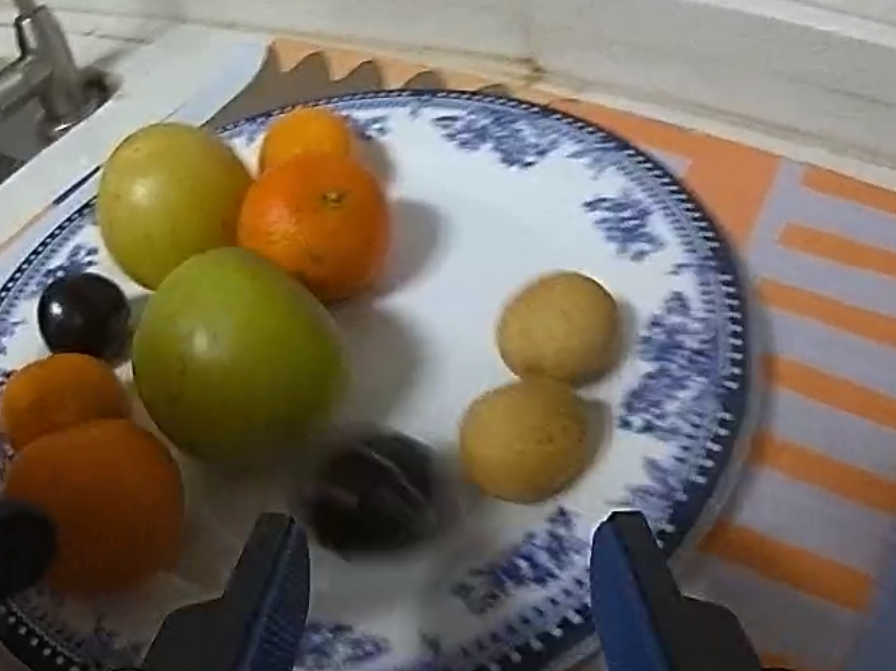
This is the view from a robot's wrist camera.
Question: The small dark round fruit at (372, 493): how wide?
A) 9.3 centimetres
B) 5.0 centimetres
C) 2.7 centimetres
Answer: C) 2.7 centimetres

